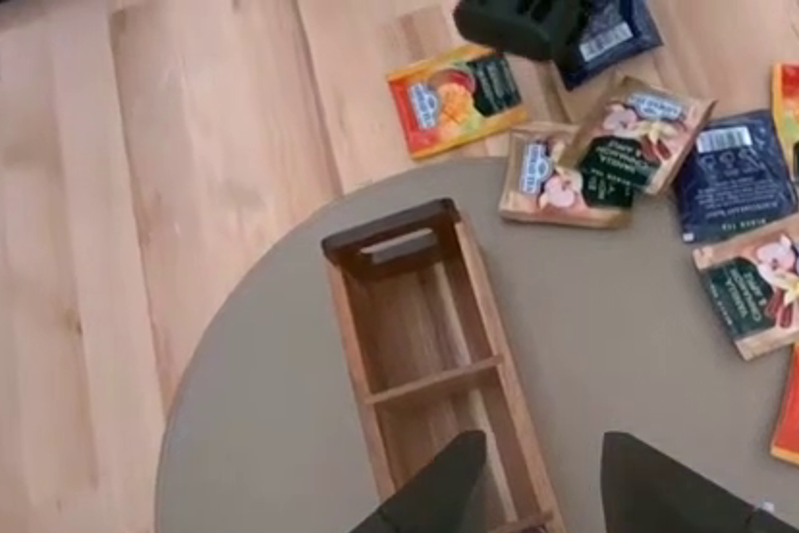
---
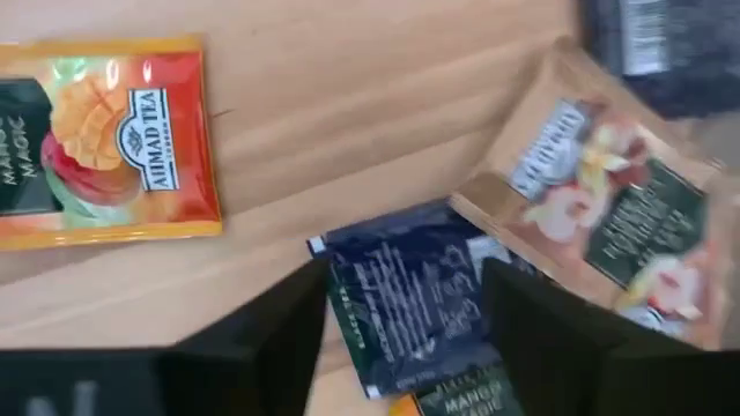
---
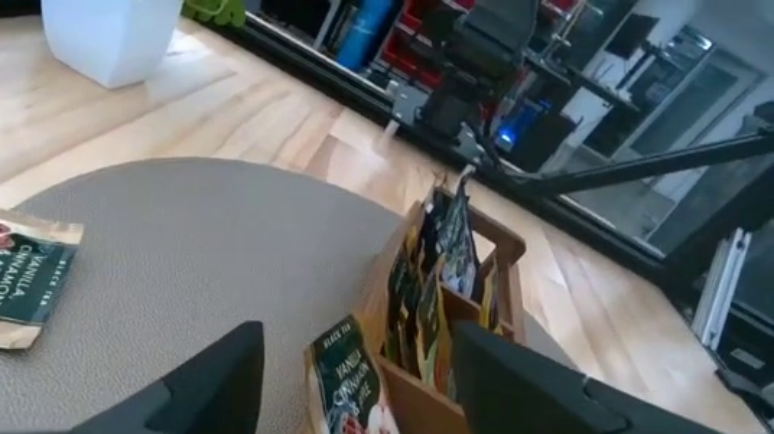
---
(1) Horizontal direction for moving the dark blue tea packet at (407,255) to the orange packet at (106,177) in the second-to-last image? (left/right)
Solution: left
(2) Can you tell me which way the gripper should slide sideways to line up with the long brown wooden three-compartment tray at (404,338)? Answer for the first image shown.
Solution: left
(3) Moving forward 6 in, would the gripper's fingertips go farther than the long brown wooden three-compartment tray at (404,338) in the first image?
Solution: no
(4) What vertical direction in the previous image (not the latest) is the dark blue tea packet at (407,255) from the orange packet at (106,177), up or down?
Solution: down
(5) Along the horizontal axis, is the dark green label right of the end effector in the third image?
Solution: no
